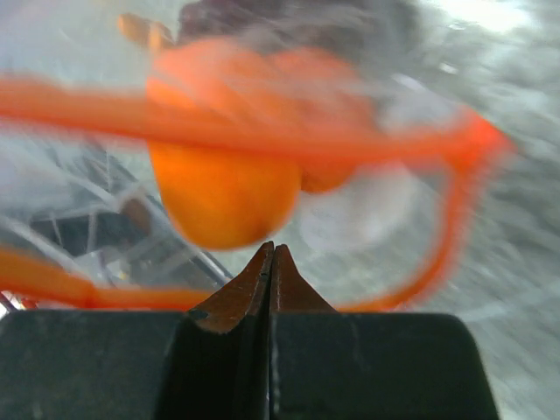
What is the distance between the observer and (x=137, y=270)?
0.426 meters

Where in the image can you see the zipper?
(262, 140)

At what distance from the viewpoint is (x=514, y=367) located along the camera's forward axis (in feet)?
0.719

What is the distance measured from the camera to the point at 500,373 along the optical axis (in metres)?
0.225

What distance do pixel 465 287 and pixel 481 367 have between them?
0.720 ft

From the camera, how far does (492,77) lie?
185 mm

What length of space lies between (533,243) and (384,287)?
10.0 cm

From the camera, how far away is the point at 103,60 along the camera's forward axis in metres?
0.379

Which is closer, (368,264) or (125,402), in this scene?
(125,402)

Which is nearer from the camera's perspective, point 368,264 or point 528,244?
point 528,244

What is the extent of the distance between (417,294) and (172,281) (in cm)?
28.0

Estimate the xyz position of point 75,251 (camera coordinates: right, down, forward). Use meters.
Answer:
(-0.241, 0.050, 0.390)

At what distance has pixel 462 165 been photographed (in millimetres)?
202

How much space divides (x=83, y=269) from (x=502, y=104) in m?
0.428

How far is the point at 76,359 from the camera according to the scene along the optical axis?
31 mm

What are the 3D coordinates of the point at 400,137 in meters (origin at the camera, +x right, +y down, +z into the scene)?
(0.070, -0.043, 0.210)

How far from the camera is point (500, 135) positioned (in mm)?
189

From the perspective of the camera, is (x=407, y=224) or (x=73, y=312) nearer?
(x=73, y=312)
